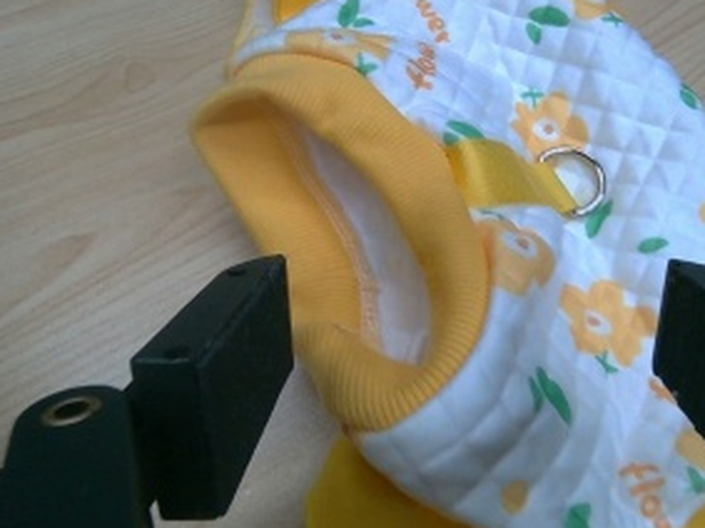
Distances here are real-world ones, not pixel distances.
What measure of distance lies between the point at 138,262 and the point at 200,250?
0.061ft

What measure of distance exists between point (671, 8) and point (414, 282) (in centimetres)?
19.2

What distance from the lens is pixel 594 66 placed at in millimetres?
170

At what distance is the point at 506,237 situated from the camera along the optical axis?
0.126 meters

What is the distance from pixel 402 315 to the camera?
0.508 ft

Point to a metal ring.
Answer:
[574, 180]

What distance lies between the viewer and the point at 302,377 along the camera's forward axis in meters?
0.157

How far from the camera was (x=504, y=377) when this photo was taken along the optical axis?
10.8 centimetres

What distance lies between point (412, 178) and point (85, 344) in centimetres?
10.4

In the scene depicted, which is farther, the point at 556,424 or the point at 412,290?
the point at 412,290

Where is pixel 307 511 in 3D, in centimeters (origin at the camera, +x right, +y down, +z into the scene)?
(-1.0, 5.9, 13.1)

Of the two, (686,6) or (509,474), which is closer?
(509,474)

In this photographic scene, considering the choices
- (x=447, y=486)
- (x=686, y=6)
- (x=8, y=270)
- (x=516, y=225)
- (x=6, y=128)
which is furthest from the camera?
(x=686, y=6)

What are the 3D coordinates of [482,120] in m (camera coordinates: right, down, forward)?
(0.038, -0.042, 0.154)

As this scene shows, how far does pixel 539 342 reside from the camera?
12.2 centimetres

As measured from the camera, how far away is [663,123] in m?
0.161

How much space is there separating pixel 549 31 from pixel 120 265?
16.0cm

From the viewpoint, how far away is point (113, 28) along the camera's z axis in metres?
0.224
